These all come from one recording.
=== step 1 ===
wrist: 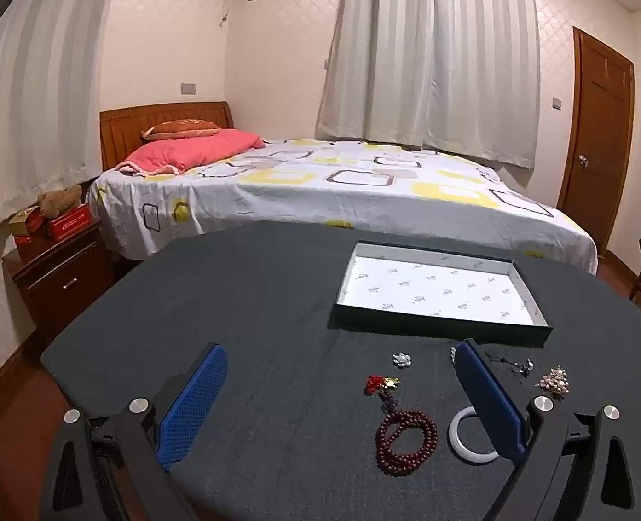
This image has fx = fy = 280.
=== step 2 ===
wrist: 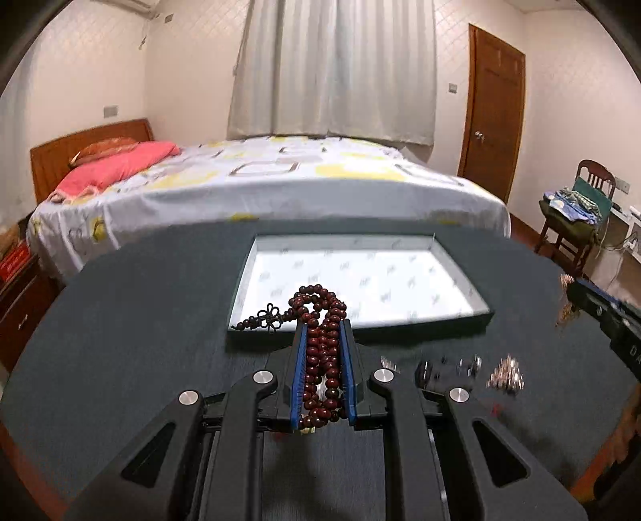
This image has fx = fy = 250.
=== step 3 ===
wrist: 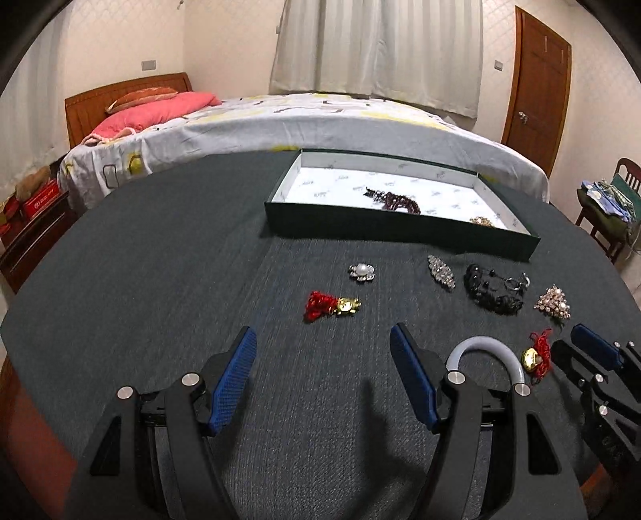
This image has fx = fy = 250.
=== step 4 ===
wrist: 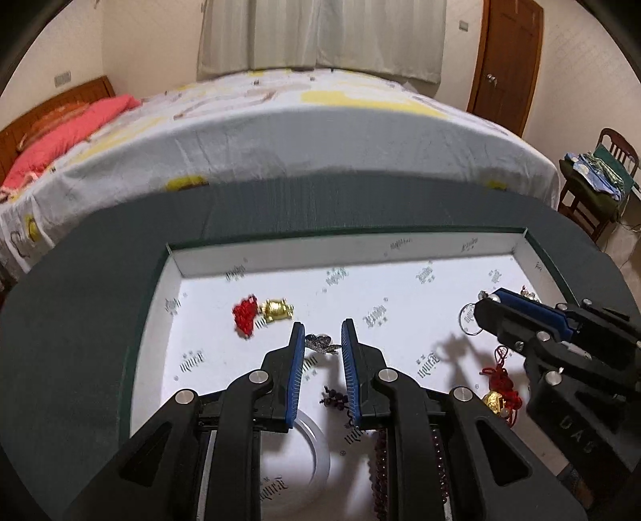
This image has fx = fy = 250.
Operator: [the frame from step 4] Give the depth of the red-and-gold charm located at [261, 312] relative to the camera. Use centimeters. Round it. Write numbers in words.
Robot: Sixteen centimetres.
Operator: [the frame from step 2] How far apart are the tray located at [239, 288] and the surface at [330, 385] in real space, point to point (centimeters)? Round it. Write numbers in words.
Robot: Twenty-three centimetres.
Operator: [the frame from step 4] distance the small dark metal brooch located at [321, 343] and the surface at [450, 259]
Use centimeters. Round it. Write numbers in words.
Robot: Fourteen centimetres.
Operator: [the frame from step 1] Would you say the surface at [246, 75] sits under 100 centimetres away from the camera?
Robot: No.
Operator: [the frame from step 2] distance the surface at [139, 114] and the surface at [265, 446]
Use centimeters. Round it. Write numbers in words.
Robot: Two hundred fifty-three centimetres.
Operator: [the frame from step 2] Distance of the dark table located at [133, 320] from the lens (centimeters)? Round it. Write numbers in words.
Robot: Twenty-seven centimetres.
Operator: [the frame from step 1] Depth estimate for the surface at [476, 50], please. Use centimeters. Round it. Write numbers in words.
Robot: One hundred thirty-six centimetres.
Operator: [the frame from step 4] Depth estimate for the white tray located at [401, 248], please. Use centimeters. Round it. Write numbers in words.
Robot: Nineteen centimetres.
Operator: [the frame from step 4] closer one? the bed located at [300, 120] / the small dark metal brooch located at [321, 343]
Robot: The small dark metal brooch.
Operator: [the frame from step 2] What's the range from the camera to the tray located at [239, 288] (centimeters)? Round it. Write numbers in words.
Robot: Thirty centimetres.
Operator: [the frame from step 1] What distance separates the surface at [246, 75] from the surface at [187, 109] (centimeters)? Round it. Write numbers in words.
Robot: Sixty-four centimetres.
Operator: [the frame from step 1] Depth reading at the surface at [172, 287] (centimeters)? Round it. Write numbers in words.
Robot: Forty-six centimetres.
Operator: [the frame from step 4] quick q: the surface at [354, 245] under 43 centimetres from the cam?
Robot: Yes.
